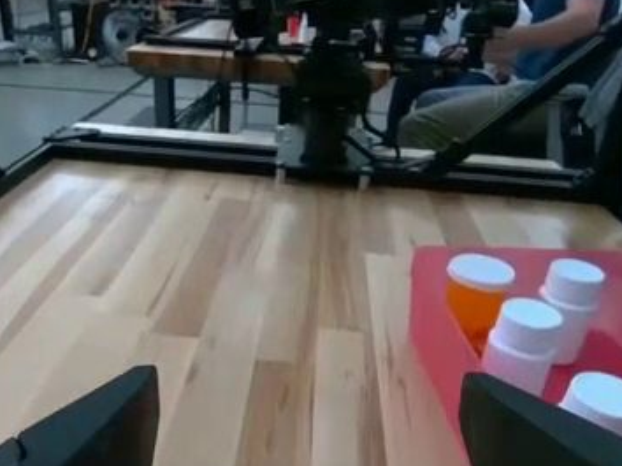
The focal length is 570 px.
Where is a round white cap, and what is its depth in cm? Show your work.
Position in the image: (480, 271)
Endpoints: (449, 265), (513, 278)
Size in pixels = sqrt((513 - 449)^2 + (278 - 265)^2) = 65 px
Physical size: about 4.3 cm
Distance = focal length * physical size / size in pixels = 570 * 4.3 / 65 = 37.7 cm
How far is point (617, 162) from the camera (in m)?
0.71
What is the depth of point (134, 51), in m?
1.57
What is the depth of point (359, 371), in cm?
40.5
